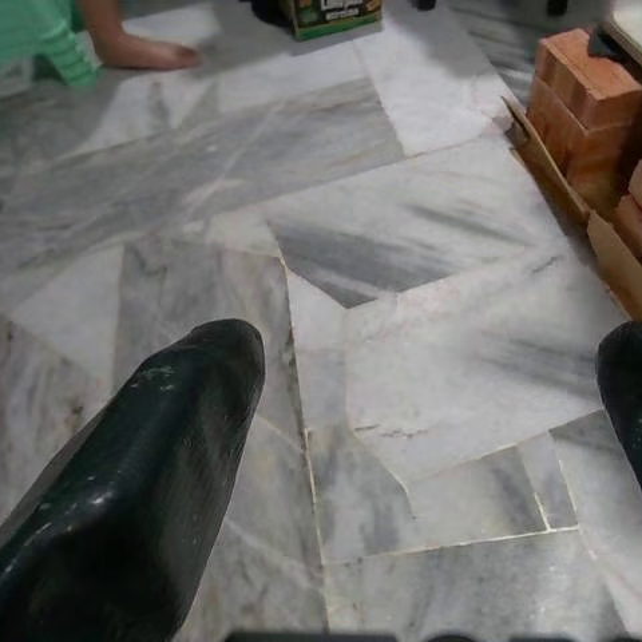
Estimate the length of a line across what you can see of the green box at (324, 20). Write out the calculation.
True size ~ 21.7 cm
Opposite edges: (290, 20), (380, 20)
Size in pixels = 380 - 290 = 90 px
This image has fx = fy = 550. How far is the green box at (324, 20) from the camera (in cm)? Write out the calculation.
Depth = focal length * true size / size in pixels = 550 * 21.7 / 90 = 132.6 cm
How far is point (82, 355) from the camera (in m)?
0.891
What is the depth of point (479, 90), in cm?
117.6
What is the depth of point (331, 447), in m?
0.791
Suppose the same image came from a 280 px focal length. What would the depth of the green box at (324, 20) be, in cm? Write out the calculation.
Depth = focal length * true size / size in pixels = 280 * 21.7 / 90 = 67.5 cm
